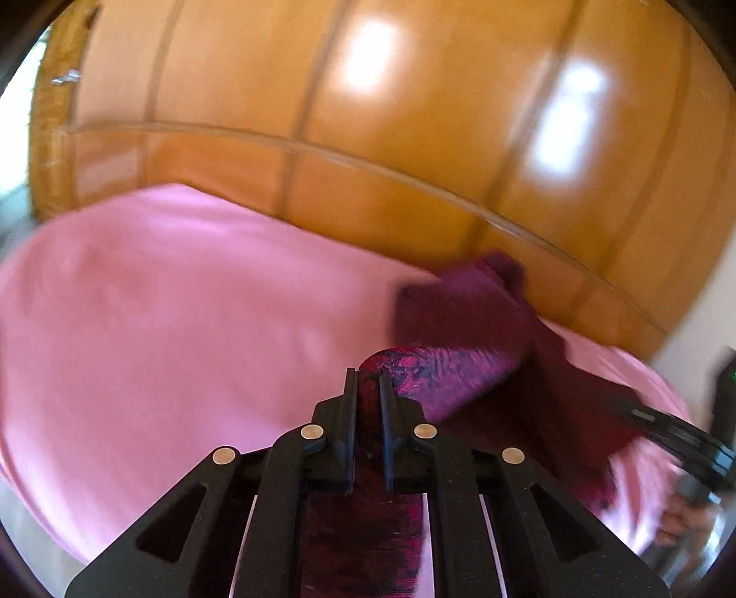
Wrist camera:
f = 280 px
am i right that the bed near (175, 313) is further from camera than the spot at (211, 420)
Yes
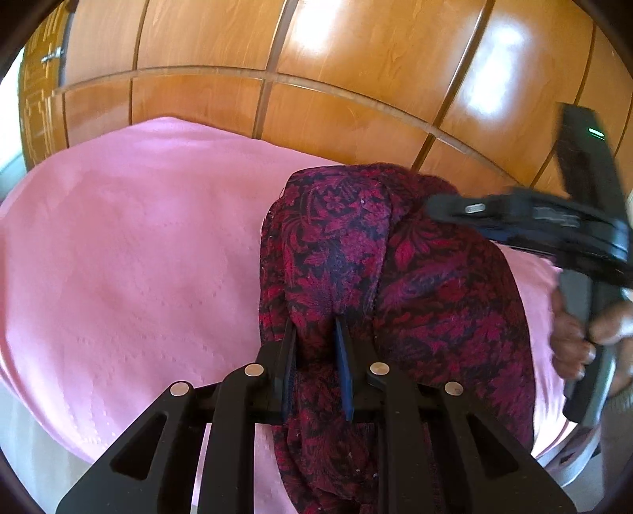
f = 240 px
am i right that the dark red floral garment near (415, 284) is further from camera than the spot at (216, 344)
No
